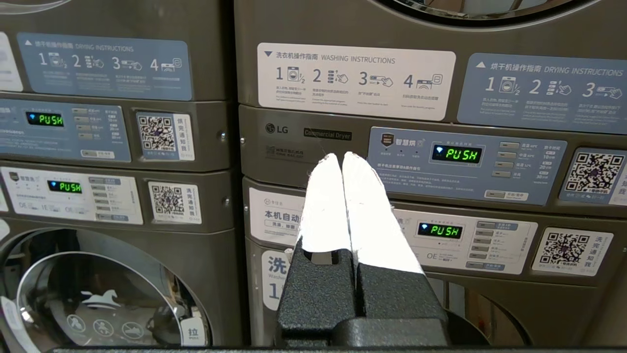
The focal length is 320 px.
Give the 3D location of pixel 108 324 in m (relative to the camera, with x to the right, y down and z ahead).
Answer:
(-0.507, 0.365, 0.781)

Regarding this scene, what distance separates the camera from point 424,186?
1.668ft

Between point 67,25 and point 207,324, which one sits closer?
point 67,25

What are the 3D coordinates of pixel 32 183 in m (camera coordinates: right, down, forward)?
(-0.558, 0.013, 0.628)

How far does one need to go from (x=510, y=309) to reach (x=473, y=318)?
0.07m

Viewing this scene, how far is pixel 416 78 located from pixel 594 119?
0.26 metres

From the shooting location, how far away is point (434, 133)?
0.47 metres

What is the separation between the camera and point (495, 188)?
497 mm

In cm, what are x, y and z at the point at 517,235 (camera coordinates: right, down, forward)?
(33.6, 9.8, 52.8)

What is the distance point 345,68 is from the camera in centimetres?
46.3

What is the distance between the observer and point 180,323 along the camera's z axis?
74.7cm

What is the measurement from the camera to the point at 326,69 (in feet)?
1.54

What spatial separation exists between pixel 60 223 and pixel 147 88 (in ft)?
1.21

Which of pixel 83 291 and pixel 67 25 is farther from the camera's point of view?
pixel 83 291

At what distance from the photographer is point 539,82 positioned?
432 millimetres

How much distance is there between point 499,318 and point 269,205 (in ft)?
1.60

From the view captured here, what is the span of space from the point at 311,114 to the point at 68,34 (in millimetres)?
414

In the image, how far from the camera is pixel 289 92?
494 mm

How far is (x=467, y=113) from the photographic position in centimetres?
45.8

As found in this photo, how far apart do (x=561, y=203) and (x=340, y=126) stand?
0.37 metres

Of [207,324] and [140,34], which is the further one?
[207,324]
